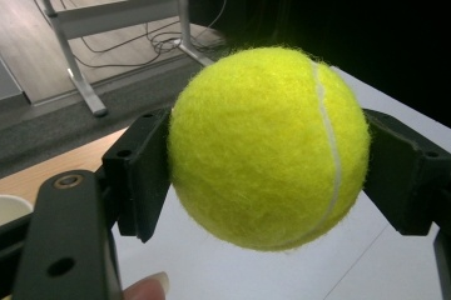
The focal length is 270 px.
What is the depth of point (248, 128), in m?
0.077
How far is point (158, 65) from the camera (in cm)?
188.2
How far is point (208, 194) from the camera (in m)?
0.085
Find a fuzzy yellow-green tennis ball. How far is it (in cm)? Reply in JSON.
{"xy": [268, 139], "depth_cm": 7.6}
